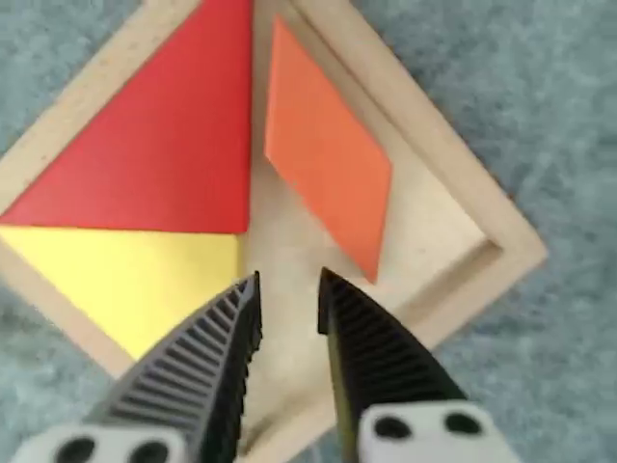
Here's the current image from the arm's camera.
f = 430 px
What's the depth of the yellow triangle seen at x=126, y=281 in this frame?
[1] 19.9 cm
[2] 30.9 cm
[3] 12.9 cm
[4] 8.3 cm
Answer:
[3] 12.9 cm
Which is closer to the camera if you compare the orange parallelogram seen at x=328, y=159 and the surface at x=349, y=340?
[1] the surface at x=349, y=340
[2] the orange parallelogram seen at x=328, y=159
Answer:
[1] the surface at x=349, y=340
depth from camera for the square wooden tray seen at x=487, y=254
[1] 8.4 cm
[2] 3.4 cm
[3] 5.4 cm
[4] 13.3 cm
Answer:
[4] 13.3 cm
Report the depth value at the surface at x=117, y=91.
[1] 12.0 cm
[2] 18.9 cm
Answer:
[1] 12.0 cm
